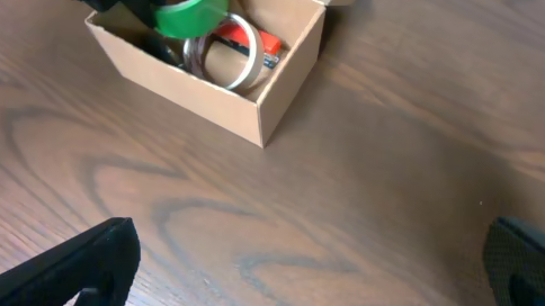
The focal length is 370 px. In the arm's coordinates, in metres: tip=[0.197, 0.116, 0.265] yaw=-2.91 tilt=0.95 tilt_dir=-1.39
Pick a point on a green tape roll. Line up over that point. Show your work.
Green tape roll: at (188, 18)
Going straight down, the gripper lands at: (290, 296)
Gap right in the picture ≈ -0.101 m
Gap up in the picture ≈ 0.223 m
Picture right, in the arm's axes = (cos(yaw), sin(yaw)) = (cos(-2.91), sin(-2.91)) = (-0.973, -0.230)
Picture up, in the arm's axes = (-sin(yaw), cos(yaw)) = (0.230, -0.973)
Move = gap right × picture right + gap up × picture up = -0.101 × (-0.973, -0.230) + 0.223 × (0.230, -0.973) = (0.150, -0.194) m
Target = tip + move = (0.197, 0.116) + (0.150, -0.194) = (0.347, -0.078) m
Length of the move = √(0.150² + (-0.194)²) = 0.245 m
Lined up before the move (within 0.02 m)? 0.245 ≥ 0.02, so no
